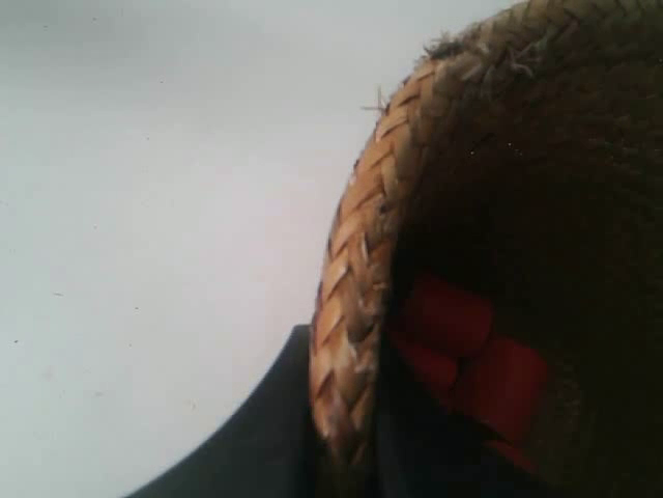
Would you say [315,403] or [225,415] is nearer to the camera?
[315,403]

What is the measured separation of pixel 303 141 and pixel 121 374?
209 millimetres

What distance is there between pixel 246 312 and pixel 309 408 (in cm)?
25.2

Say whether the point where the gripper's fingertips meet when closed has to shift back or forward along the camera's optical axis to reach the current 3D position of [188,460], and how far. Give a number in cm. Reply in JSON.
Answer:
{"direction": "back", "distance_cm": 5.1}

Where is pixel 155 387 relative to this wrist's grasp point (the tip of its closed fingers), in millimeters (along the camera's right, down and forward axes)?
(-102, 61, 177)

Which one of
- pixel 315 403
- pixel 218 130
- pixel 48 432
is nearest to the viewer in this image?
pixel 315 403

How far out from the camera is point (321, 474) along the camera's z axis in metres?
0.080

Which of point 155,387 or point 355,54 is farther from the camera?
point 355,54

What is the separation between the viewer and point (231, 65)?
41.4 cm

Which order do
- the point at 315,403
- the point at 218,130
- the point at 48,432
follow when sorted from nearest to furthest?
the point at 315,403 < the point at 48,432 < the point at 218,130

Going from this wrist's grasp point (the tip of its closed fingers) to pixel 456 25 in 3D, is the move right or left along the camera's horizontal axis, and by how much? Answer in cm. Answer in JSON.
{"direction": "right", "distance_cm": 12.4}

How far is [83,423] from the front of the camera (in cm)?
28.0

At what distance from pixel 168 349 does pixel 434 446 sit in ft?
0.869

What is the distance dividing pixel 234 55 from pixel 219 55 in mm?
13

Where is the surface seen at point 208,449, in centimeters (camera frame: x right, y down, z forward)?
(-1.7, 3.1, 7.1)

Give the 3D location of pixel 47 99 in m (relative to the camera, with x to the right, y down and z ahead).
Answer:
(-0.196, -0.088, 0.358)

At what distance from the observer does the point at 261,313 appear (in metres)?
0.331

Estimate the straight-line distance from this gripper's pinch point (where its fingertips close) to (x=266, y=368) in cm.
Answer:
21.0

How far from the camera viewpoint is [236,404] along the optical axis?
30.4cm

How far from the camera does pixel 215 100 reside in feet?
1.298

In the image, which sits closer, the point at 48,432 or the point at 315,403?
the point at 315,403

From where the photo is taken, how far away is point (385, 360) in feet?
0.319

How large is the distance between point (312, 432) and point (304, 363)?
0.016 m

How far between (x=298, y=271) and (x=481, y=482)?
0.292 metres

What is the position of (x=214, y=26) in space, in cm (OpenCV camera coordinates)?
(-9.6, -16.6, 42.8)

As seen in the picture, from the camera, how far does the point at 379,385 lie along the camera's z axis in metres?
0.089

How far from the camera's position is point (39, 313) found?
0.977 feet
